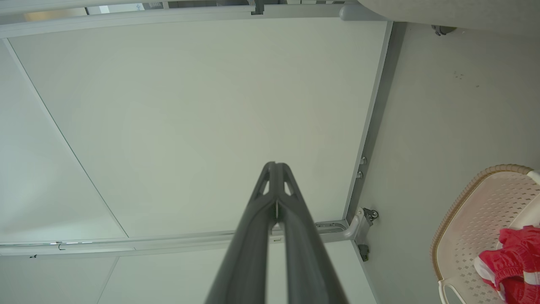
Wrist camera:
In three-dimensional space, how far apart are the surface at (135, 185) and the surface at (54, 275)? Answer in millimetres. roughly 606 mm
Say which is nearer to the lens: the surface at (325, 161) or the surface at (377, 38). the surface at (377, 38)
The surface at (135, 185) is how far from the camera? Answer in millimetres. roughly 904 mm
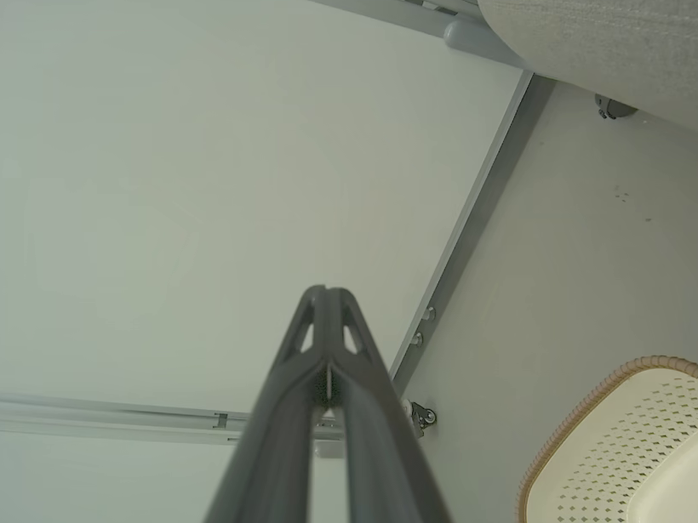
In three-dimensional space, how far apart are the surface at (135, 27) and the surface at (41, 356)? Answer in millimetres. roughly 745 mm
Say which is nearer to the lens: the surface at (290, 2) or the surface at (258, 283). the surface at (290, 2)
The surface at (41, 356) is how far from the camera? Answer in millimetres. roughly 887 mm
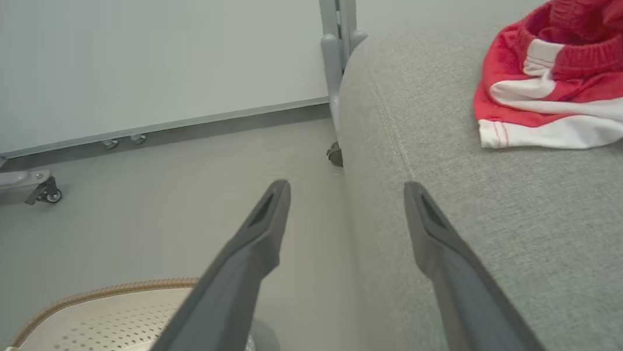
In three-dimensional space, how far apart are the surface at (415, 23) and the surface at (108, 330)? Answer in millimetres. roughly 607 mm
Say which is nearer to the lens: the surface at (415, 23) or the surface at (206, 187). the surface at (415, 23)
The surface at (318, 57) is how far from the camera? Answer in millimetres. roughly 680 mm
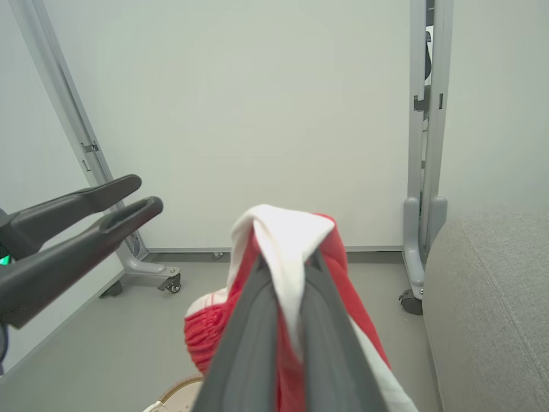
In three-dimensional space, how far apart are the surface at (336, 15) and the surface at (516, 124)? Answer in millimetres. roughly 480 mm
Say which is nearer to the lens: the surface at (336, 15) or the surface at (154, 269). the surface at (336, 15)
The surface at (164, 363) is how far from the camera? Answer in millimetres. roughly 707 mm
